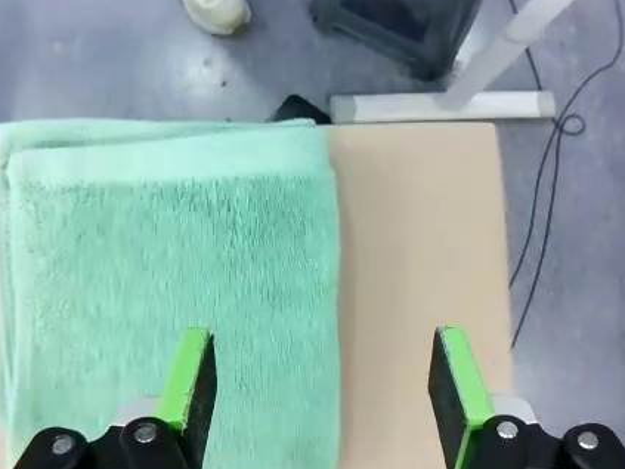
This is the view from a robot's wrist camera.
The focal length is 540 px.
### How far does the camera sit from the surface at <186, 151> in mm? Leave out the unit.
242

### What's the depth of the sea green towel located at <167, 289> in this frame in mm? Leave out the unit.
239

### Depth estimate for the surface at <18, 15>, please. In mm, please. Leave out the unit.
1159

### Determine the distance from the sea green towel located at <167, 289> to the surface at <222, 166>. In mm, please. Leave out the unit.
61

